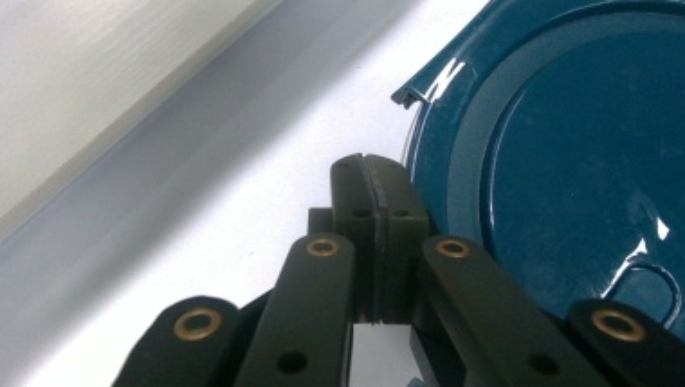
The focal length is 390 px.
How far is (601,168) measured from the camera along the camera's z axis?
10.2 cm

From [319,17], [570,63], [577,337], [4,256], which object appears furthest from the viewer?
[319,17]

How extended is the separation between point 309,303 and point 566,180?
7.8 centimetres

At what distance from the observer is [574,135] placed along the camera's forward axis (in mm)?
102

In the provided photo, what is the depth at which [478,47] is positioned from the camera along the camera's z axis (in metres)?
0.099

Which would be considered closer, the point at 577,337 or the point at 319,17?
the point at 577,337

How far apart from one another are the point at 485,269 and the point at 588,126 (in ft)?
0.188

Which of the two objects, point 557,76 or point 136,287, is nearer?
point 557,76

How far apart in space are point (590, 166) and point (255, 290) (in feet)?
0.391

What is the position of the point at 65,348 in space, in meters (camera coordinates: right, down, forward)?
(-0.102, 0.057, 0.141)

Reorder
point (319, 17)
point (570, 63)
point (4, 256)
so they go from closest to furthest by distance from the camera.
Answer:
point (570, 63)
point (4, 256)
point (319, 17)

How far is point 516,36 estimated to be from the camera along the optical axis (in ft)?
0.327

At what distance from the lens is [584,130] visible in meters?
0.102

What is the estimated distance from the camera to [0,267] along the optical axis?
146mm

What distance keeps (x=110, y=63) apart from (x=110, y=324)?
0.335ft

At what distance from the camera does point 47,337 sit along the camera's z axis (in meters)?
0.141

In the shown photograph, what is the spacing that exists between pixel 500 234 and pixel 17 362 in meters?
0.171

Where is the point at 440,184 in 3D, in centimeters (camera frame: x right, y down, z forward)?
(2.5, -0.2, 10.1)

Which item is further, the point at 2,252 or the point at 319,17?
the point at 319,17

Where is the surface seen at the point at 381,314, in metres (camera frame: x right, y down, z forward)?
(0.009, 0.027, 0.086)

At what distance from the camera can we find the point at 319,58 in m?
0.177

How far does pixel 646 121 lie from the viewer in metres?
0.102
